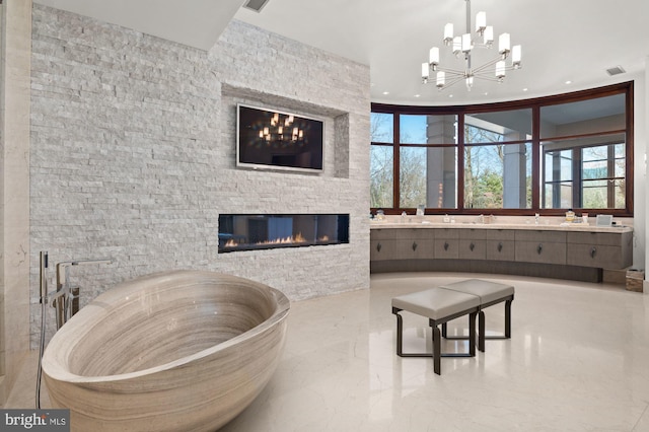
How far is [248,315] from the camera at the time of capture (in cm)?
259

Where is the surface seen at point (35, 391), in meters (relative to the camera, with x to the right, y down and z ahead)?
(-1.70, 1.04, 2.15)

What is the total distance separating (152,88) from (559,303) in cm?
483

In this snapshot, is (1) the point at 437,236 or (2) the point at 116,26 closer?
(2) the point at 116,26

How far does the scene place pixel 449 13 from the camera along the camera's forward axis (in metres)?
3.52

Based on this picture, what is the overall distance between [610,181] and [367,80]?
395 centimetres

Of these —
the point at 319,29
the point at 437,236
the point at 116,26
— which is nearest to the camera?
the point at 116,26

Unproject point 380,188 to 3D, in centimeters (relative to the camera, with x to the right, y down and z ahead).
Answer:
(99, -49, 645)

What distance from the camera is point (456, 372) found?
94.6 inches

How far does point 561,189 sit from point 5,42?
6789mm

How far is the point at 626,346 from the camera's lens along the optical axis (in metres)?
2.85

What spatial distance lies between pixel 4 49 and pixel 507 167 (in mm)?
6514

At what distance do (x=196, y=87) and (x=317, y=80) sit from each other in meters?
1.52

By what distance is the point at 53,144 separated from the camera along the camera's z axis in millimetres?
2811

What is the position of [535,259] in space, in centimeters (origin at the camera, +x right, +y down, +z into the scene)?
(319, 65, 550)

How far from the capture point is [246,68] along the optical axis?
12.6 ft

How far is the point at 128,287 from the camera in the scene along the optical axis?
95.6 inches

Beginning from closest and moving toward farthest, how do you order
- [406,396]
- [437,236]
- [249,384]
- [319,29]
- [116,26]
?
[249,384] < [406,396] < [116,26] < [319,29] < [437,236]

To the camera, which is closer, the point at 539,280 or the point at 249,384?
the point at 249,384

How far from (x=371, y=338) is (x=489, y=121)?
16.4 ft

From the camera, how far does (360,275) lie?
15.8 feet

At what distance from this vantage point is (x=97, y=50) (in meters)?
2.99
